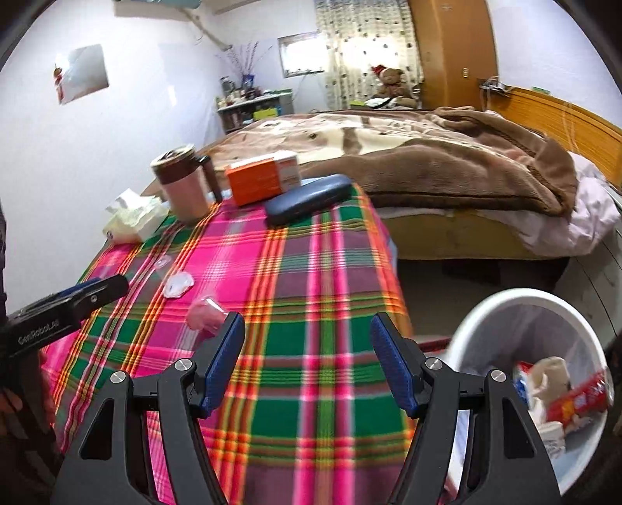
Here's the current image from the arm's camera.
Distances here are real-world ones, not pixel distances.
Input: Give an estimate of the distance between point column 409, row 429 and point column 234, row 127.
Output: 270.0 cm
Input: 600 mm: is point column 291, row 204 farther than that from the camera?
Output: no
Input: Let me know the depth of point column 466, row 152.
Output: 52.6 cm
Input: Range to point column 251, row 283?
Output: 26.3 cm
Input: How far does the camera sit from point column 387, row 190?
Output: 54.7 cm
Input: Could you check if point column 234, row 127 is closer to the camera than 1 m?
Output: no
